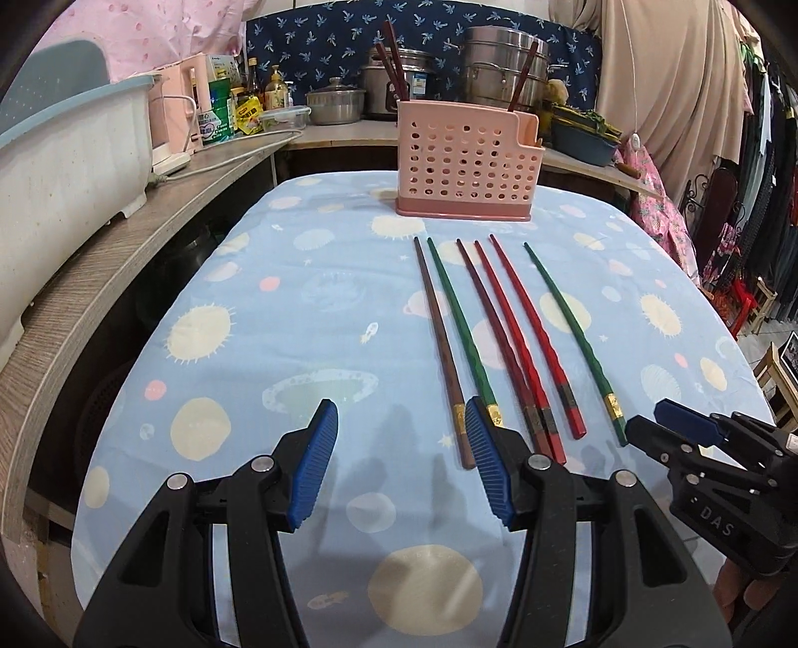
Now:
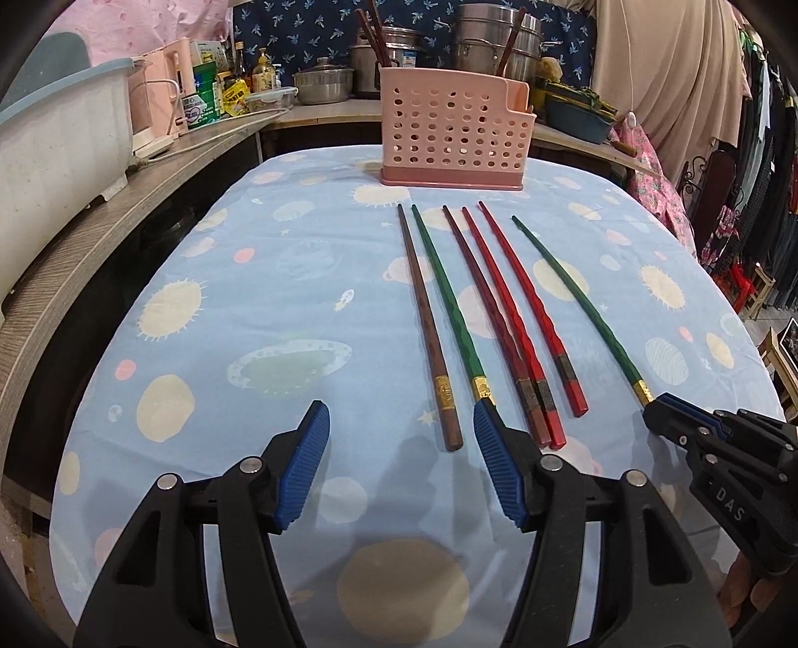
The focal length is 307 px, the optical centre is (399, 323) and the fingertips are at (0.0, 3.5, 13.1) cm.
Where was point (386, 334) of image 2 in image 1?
[409, 365]
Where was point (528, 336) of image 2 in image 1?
[534, 367]
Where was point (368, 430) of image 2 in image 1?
[393, 451]
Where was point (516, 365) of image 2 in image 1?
[523, 394]
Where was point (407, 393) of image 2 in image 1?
[428, 419]
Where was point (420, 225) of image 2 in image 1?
[436, 259]
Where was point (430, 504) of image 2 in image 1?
[448, 516]
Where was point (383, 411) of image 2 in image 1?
[407, 434]
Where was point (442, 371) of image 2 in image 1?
[459, 399]
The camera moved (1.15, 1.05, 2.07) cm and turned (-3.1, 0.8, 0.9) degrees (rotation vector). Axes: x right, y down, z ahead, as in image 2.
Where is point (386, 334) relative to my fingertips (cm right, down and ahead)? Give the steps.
In image 1: (409, 365)
Lens distortion: small
Corrected for the turn = (409, 365) rotated by (3.1, -0.8, -0.9) degrees = (405, 348)
Parallax in x = 405 - 386 = 19 px
Pixels from centre = 405 - 399 = 6 px
Depth = (focal length × move right - pixels from centre × move ahead) / parallax = (307 × 1.15 - 6 × 2.07) / 19 = (353.05 - 12.42) / 19 = 340.63 / 19 = 17.9 cm
Right of the camera = (x - centre x) × depth / focal length = (386 - 399) × 17.9 / 307 = -0.8 cm
Down from the camera = (y - centre y) × depth / focal length = (334 - 323) × 17.9 / 307 = 0.6 cm
From the fingertips = (right, down, depth) - fingertips = (-0.8, 0.6, 17.9) - (0.0, 3.5, 13.1) = (-0.8, -2.9, 4.8) cm
Between the fingers? no
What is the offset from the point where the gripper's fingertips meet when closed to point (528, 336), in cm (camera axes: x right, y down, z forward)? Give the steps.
In image 1: (534, 367)
Lens distortion: too large to triangulate
Estimated depth ≈ 17.9 cm
Right of the camera ≈ 8.0 cm
Down from the camera ≈ 0.8 cm
From the fingertips = (right, down, depth) - fingertips = (8.0, 0.8, 17.9) - (0.0, 3.5, 13.1) = (8.0, -2.7, 4.8) cm
Between the fingers? no
